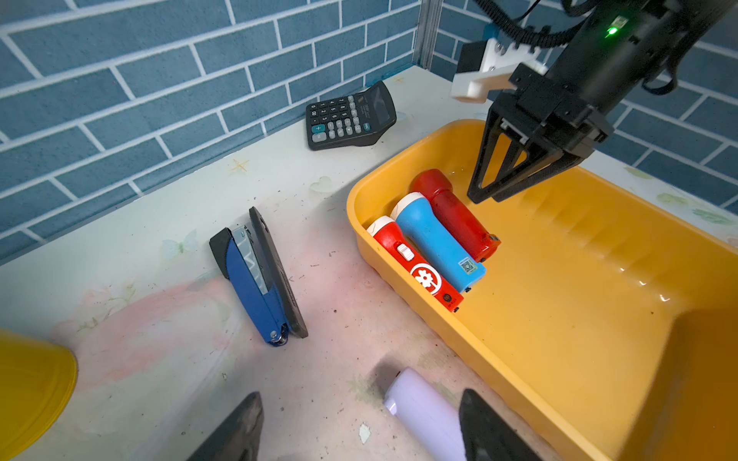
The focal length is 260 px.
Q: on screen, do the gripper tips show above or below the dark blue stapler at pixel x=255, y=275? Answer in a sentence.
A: In the image, the gripper tips are below the dark blue stapler at pixel x=255, y=275.
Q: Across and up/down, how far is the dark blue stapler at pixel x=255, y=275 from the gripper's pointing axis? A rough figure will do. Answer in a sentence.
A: To center the dark blue stapler at pixel x=255, y=275 on the tool axis, the gripper moves 11 cm left and 5 cm down.
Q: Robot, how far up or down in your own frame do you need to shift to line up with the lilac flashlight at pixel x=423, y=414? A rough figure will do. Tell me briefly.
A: Looks like 11 cm down.
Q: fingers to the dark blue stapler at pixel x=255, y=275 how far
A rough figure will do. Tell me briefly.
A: About 20 cm from the dark blue stapler at pixel x=255, y=275.
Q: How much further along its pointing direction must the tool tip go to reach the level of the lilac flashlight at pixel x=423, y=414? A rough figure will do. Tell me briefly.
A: About 6 cm.
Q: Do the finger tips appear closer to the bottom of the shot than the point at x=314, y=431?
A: No.
